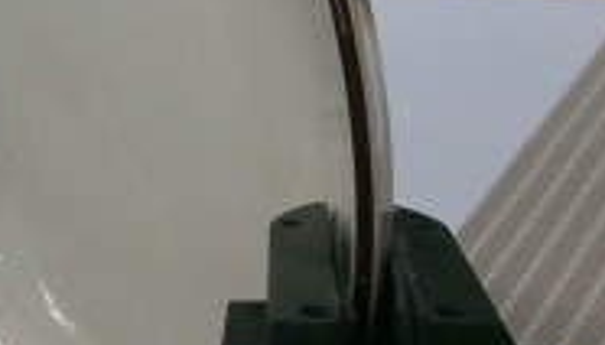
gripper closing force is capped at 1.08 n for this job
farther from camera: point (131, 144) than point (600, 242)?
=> No
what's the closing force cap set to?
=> it's capped at 1.08 n.
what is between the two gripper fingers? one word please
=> plate
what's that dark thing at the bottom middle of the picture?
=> it looks like a pair of dark gripper jaws.
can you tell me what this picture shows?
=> a close-up of a dark gripper holding a pale plate with a brown rim by its edge, with a striped surface off to the right.
